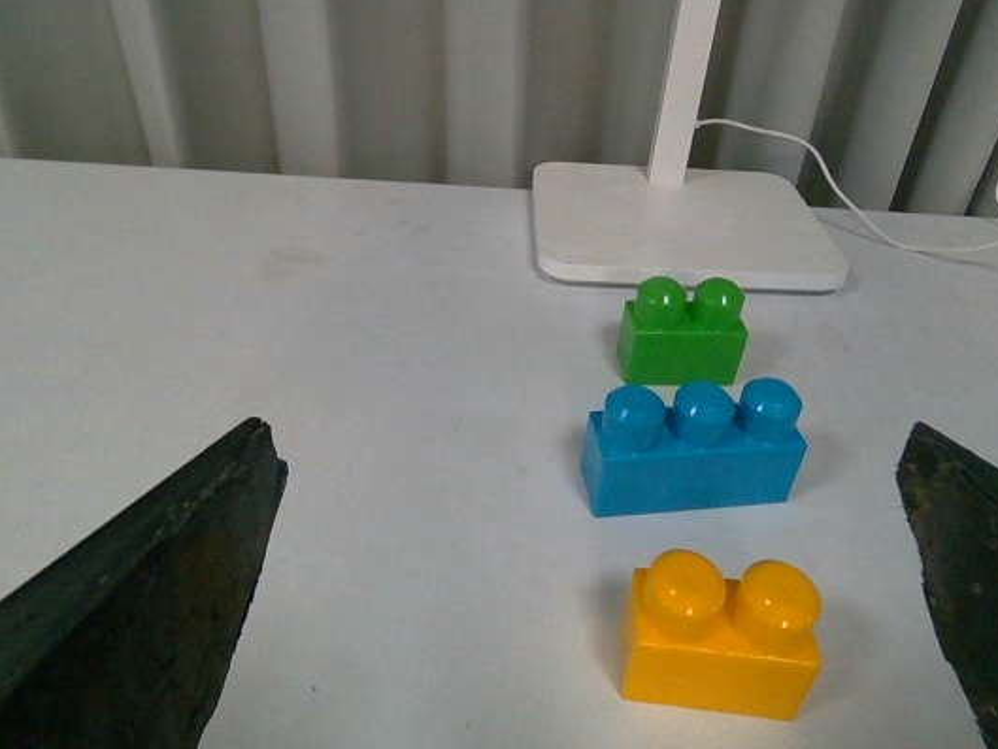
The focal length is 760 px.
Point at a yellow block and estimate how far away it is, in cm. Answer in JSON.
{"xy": [723, 638], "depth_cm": 25.7}
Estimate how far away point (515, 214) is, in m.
0.624
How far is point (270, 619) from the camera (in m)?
0.302
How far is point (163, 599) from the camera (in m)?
0.073
